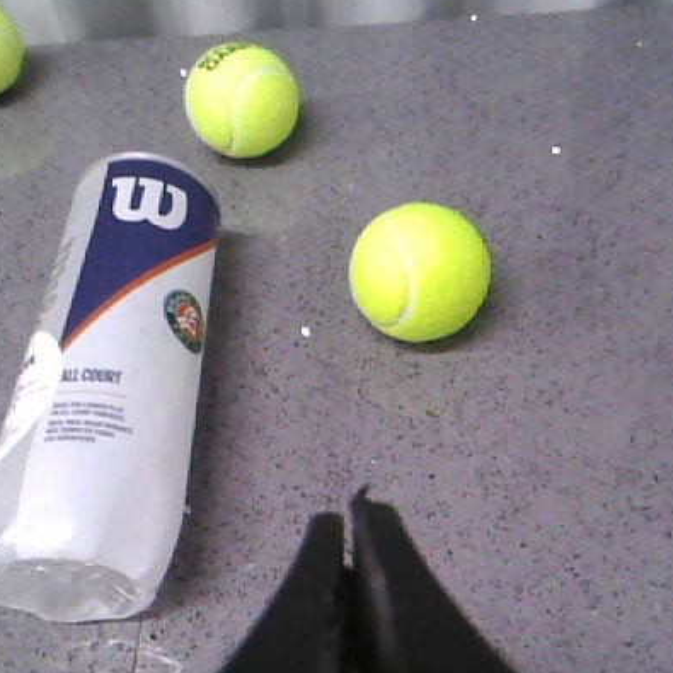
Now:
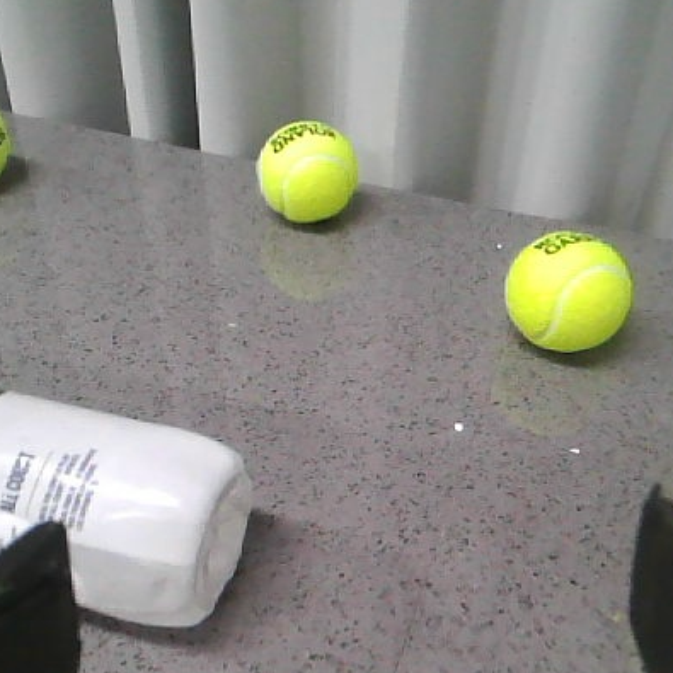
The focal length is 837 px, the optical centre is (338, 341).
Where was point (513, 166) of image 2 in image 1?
out of view
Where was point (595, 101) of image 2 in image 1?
out of view
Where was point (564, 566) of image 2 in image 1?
[287, 334]
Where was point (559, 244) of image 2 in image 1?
[217, 58]
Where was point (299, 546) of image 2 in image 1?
hidden
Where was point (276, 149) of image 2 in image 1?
out of view
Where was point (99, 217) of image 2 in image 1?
out of view
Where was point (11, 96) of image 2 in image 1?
out of view
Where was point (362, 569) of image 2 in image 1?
hidden
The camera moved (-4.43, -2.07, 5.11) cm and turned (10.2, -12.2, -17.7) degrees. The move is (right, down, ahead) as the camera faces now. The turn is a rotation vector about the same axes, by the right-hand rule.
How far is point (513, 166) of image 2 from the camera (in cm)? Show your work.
Same point in image 1: out of view, so can't triangulate
Depth by eye ~ 62.2 cm
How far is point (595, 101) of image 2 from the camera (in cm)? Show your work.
Same point in image 1: out of view, so can't triangulate
Depth by eye ~ 56.2 cm
